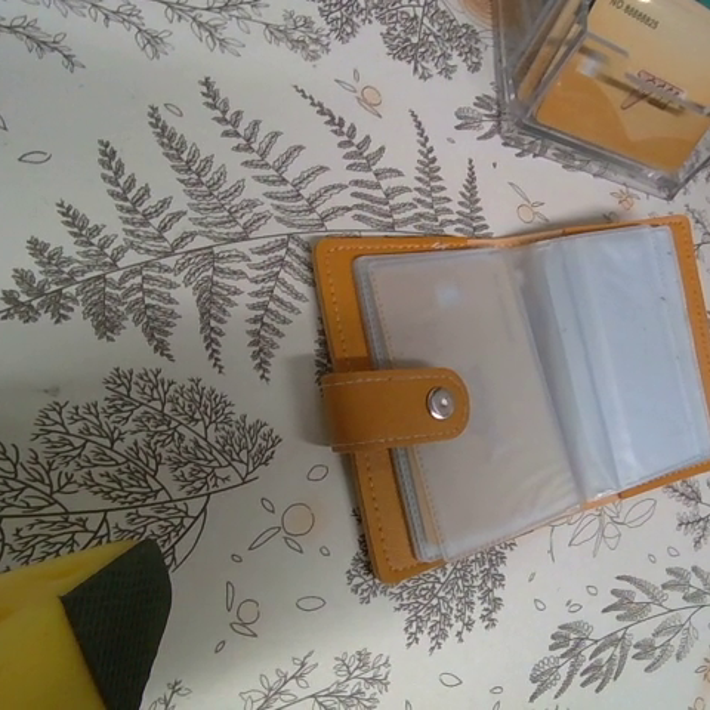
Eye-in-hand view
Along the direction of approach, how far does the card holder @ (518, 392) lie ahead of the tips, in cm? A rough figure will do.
10 centimeters
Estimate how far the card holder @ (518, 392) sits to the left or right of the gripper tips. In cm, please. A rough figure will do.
right 3 centimeters
